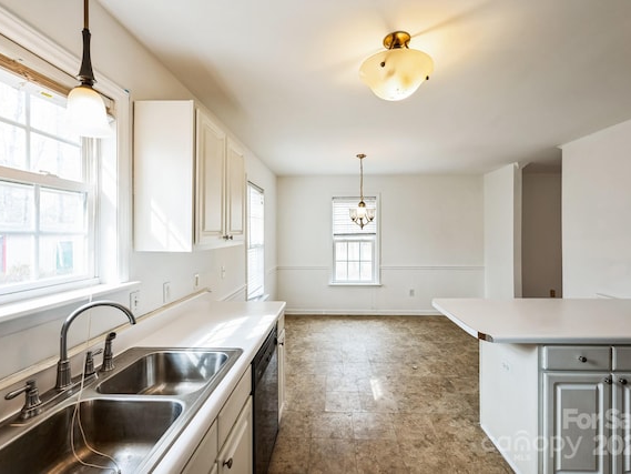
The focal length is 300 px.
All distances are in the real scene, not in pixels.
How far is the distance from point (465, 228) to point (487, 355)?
3.69 metres

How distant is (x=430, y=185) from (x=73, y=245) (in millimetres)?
5165

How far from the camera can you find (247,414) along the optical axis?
4.61 ft

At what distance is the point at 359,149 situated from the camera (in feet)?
12.2

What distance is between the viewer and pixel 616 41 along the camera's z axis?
5.26 ft

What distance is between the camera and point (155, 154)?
1.63 m

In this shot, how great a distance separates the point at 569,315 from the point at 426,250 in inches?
138

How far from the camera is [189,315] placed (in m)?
2.08

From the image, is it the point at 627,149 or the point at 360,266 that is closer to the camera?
the point at 627,149

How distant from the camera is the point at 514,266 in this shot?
445 cm

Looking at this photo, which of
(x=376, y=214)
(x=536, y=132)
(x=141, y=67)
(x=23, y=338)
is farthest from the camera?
(x=376, y=214)

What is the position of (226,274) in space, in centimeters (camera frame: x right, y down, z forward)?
(-87, 37, 302)

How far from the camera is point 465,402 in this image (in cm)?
259

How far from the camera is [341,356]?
360 cm

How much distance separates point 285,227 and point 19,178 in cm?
443

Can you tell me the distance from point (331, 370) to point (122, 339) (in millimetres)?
2261

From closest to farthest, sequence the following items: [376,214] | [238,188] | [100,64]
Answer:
1. [100,64]
2. [238,188]
3. [376,214]

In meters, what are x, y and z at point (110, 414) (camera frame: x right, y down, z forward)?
(-0.72, 0.62, 1.08)

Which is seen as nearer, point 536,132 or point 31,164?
point 31,164

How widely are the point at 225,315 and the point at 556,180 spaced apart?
5.81 m

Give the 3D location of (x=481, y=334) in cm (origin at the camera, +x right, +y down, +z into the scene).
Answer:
(88, 52, 158)

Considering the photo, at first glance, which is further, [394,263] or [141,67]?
[394,263]

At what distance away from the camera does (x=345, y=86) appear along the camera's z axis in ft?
6.96
